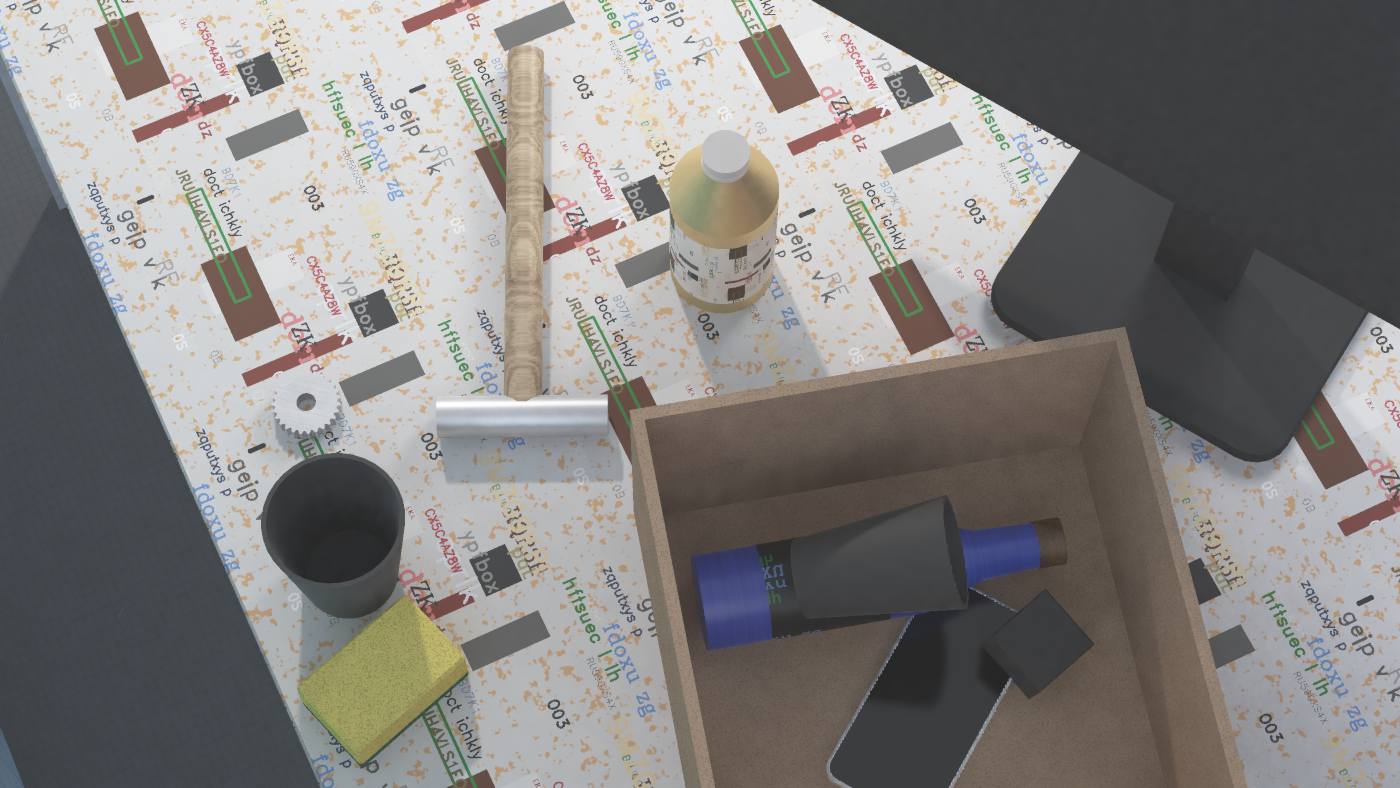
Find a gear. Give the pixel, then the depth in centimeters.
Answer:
(312,417), 183.8 centimeters

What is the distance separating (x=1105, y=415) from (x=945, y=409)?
10.0cm

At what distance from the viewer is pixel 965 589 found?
1.72 m

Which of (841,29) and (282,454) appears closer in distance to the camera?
(282,454)

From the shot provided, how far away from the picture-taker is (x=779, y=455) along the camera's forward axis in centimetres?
176.2

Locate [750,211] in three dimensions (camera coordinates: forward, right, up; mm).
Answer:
(1770, 32, 114)

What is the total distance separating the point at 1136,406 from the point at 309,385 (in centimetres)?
54.0

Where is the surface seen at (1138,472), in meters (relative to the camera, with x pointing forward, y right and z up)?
(1.688, 0.261, -0.047)

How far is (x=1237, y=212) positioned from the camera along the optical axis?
175.2 centimetres

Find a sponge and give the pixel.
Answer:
(383, 680)

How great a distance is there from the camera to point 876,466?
1811 mm

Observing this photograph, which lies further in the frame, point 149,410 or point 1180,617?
point 149,410

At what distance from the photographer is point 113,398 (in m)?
2.82

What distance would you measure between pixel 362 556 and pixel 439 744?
133 millimetres

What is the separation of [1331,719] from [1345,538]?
0.12m

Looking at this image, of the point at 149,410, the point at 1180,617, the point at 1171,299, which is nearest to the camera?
the point at 1180,617

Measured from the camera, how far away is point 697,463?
1.75 metres

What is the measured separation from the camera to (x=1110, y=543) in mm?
1798

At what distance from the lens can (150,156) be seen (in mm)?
1923
